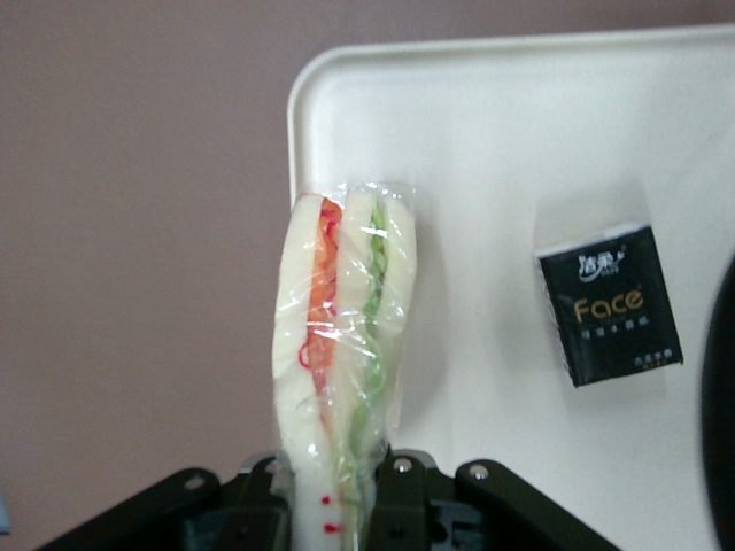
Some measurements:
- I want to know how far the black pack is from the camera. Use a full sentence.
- The distance from the camera to the black pack comes out to 0.211 m.
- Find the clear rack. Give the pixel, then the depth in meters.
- There isn't a clear rack in this view.
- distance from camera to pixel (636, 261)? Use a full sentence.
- The distance between the lens and pixel (636, 261) is 0.206 m.
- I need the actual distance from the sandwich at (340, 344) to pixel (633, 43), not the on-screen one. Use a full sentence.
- Measured point to point, the sandwich at (340, 344) and pixel (633, 43) are 0.206 m apart.
